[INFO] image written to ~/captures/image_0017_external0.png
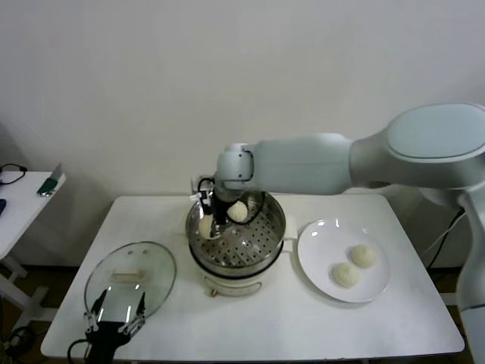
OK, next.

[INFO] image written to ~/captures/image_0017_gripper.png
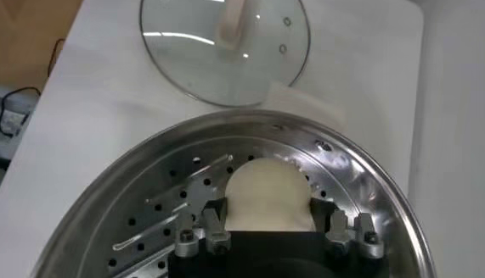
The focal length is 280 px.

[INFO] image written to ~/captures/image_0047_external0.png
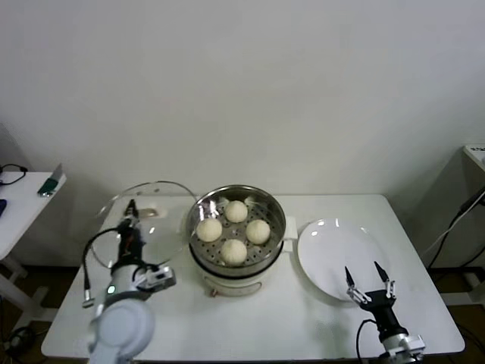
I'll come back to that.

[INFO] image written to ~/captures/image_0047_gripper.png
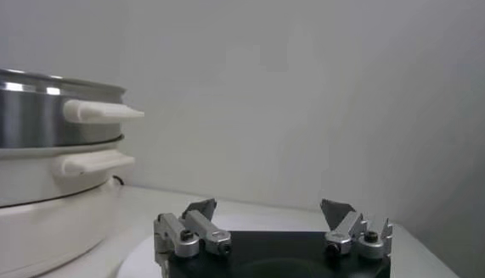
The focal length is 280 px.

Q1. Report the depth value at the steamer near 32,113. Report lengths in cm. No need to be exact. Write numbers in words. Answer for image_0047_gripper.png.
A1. twenty-eight centimetres

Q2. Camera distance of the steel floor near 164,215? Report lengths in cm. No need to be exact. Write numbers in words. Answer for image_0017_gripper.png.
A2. twenty-six centimetres

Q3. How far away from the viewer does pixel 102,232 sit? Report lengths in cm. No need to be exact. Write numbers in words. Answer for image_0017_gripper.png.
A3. twenty-three centimetres

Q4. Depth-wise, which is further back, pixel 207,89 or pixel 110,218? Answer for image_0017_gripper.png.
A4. pixel 207,89

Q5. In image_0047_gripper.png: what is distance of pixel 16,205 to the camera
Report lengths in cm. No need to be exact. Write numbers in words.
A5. twenty-nine centimetres

